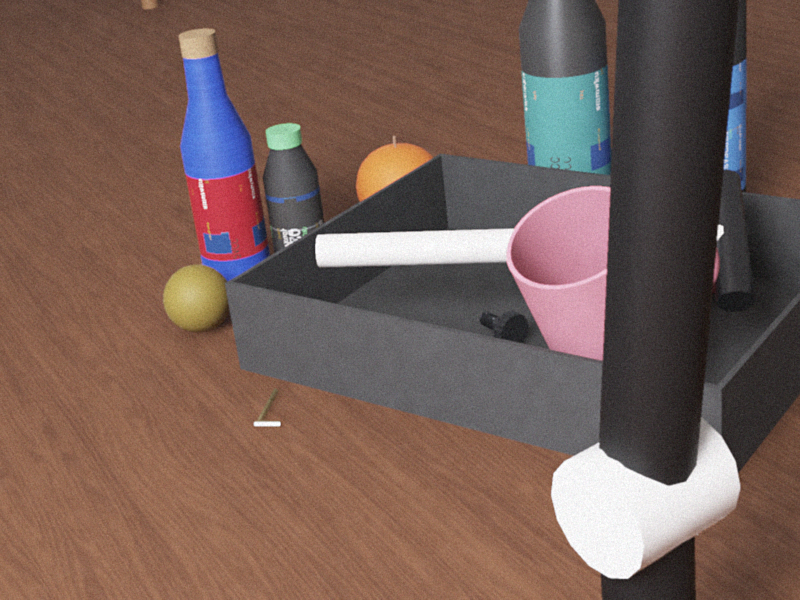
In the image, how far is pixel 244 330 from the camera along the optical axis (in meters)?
1.034

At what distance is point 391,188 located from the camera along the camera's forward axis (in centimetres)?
117.7

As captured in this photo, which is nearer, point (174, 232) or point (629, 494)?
point (629, 494)

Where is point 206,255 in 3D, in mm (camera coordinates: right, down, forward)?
(-168, -39, 1161)

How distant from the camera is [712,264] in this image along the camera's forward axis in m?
0.518

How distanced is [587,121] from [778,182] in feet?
0.758

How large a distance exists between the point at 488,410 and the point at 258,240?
1.074 feet

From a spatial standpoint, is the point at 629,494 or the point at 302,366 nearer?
the point at 629,494

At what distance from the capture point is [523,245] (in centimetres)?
88.4

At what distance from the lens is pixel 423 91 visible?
168.1 centimetres

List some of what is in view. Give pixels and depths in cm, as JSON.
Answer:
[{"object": "hex key", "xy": [265, 412], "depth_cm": 98.3}]

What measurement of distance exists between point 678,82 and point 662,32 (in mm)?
19

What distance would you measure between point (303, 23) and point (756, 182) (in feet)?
3.214

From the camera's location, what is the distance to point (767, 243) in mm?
1078

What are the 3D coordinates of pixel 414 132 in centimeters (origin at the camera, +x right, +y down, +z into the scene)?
(1.7, -19.2, 153.9)

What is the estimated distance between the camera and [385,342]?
3.119ft

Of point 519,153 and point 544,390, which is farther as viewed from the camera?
point 519,153

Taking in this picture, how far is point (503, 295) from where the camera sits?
3.669 ft
